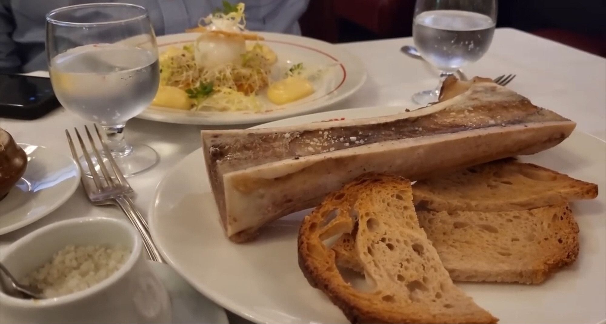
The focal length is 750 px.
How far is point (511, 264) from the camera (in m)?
0.320
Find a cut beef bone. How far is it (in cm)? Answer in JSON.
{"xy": [362, 148], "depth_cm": 34.9}
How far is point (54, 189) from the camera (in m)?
0.372
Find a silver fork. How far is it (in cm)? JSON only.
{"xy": [110, 185], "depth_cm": 38.4}
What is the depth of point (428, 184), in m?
0.367
